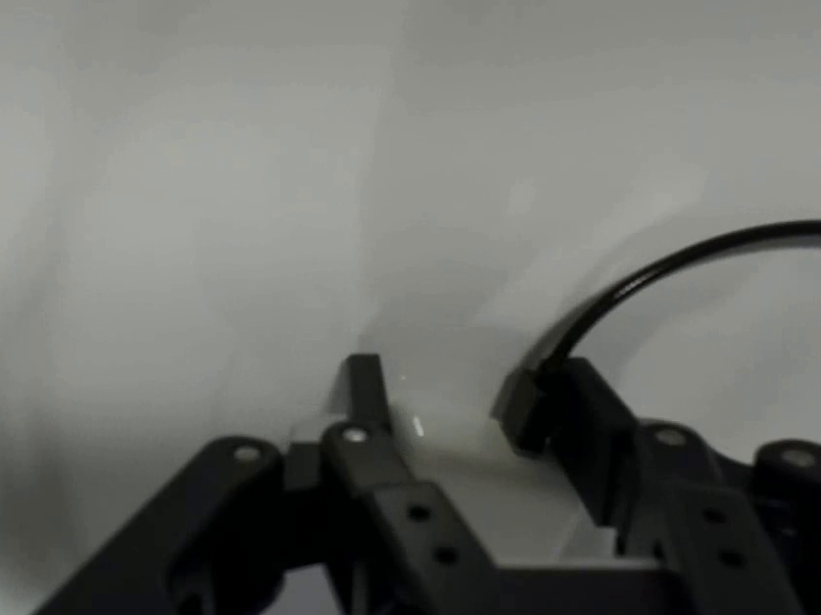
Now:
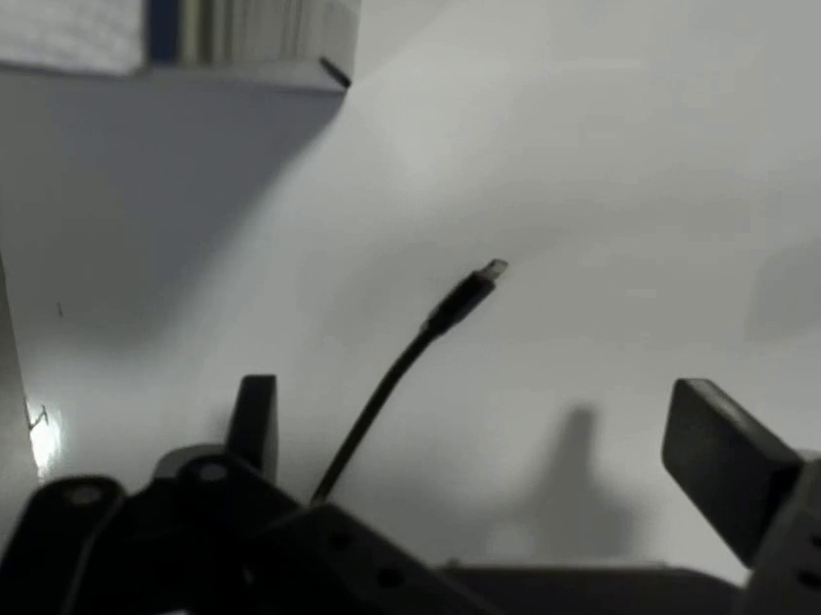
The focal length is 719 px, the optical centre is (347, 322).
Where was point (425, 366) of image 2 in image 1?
out of view
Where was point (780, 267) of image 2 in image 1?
[120, 16]
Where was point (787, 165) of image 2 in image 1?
out of view
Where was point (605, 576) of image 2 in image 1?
on the gripper
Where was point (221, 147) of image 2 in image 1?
out of view
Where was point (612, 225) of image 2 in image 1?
out of view
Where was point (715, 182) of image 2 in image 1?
out of view
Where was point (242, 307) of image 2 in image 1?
out of view
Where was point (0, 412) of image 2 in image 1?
out of view
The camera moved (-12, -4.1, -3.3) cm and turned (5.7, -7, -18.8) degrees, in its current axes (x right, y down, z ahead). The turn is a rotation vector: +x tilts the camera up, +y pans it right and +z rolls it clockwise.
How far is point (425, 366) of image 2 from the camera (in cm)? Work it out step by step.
Same point in image 1: out of view, so can't triangulate
Depth ≈ 20.6 cm
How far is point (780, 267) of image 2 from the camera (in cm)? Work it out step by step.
Same point in image 1: (120, 16)
Lens distortion: small
Corrected for the turn = (120, 16) rotated by (-5.7, 7, 18.8) degrees = (310, 63)
Disparity in x = 310 - 780 = -470 px
Pixels from centre = 310 - 347 = -37 px
Depth = (focal length * move right - pixels from centre * move ahead) / disparity = (719 * (-12) - (-37) * (-3.3)) / (-470) = (-8628 - 122.1) / (-470) = -8750.1 / (-470) = 18.6 cm
